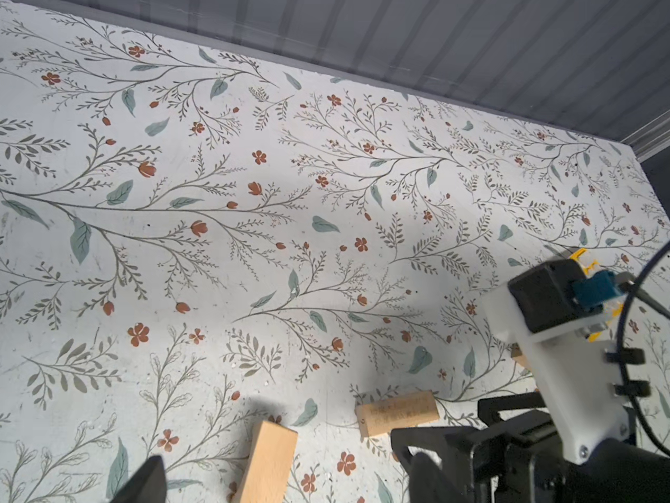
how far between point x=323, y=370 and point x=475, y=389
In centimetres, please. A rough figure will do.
17 cm

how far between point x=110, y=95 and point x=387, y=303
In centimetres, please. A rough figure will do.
35 cm

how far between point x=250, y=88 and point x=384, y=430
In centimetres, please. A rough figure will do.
37 cm

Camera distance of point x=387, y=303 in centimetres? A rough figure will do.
38 cm

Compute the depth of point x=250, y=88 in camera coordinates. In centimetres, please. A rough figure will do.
43 cm

